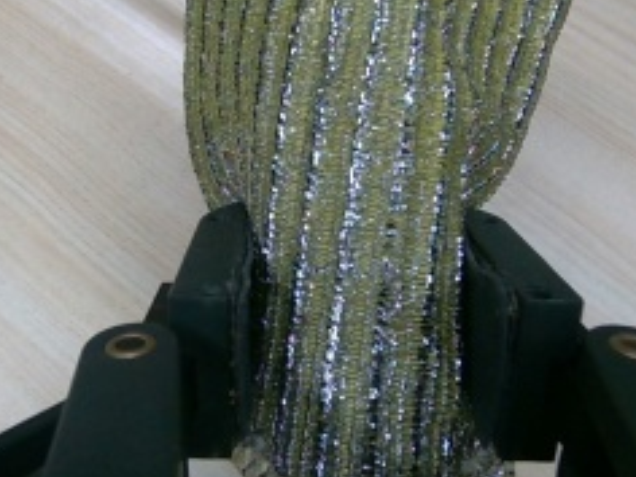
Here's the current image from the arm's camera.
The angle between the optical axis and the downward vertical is 17 degrees.
